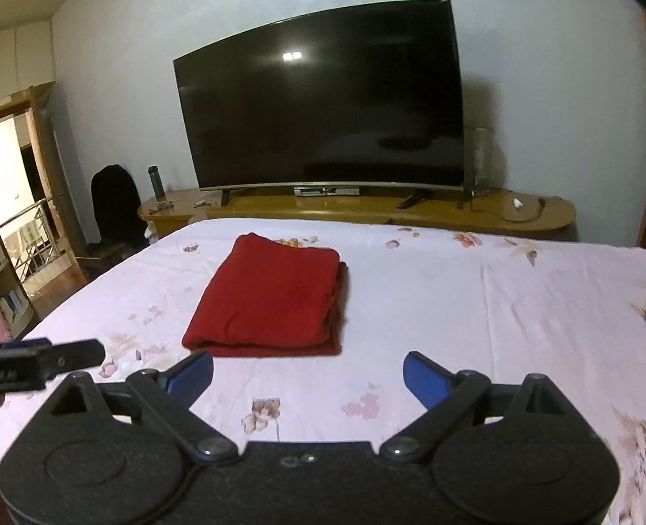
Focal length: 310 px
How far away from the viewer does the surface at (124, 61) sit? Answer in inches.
55.7 in
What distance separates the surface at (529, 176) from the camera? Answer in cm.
114.0 cm
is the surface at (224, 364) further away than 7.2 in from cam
yep
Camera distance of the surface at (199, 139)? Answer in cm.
130.5 cm
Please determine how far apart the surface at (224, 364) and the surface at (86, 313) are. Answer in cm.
39.4 cm
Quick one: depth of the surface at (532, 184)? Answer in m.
1.149 m
